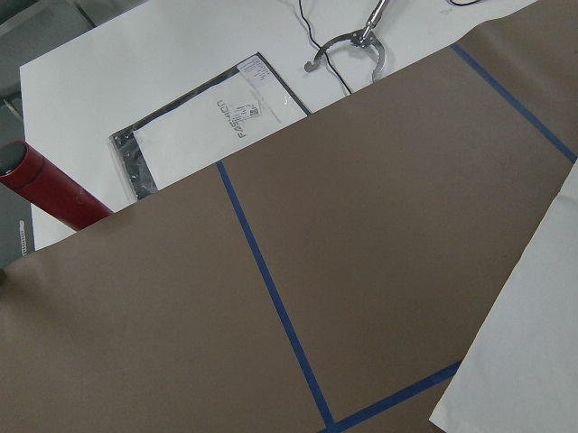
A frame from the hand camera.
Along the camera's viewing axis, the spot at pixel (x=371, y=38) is 811 mm out.
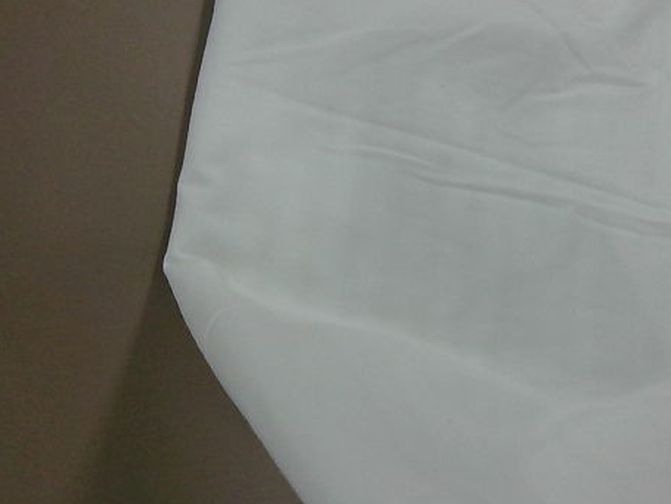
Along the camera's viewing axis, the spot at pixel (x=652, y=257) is 427 mm out.
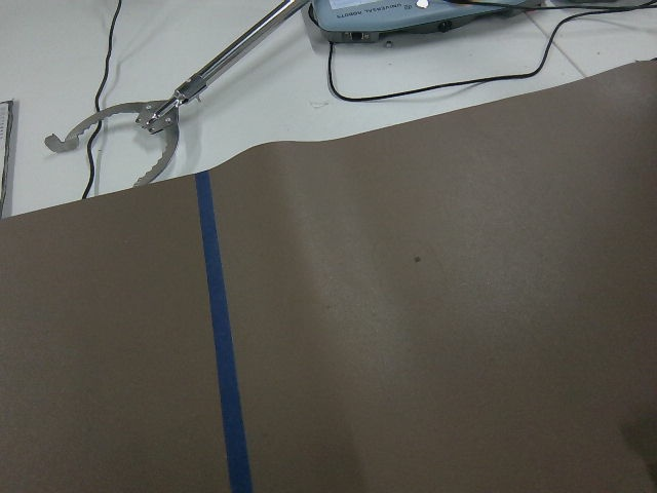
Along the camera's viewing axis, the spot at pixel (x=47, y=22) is 694 mm out.
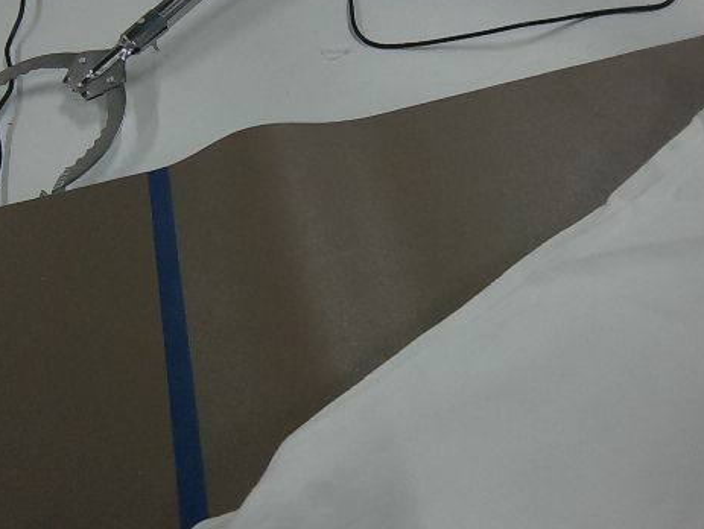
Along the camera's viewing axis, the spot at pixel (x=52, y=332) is 286 mm out.
